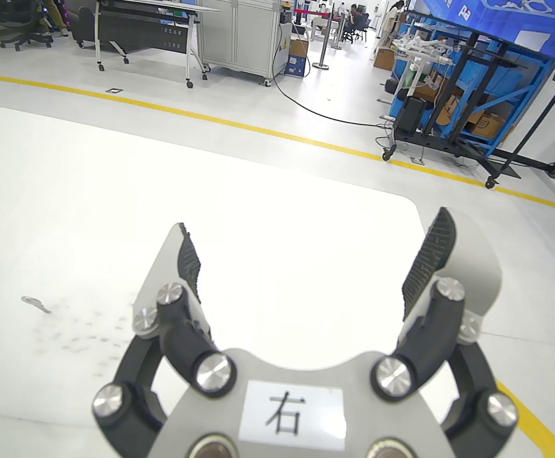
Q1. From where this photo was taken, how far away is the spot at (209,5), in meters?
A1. 2.47

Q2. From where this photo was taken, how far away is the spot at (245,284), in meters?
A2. 0.32

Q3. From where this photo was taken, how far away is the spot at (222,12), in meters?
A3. 2.50

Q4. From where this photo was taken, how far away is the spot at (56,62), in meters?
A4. 2.69

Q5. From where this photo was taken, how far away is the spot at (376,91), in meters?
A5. 3.47

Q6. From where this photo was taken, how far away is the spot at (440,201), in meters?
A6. 1.70

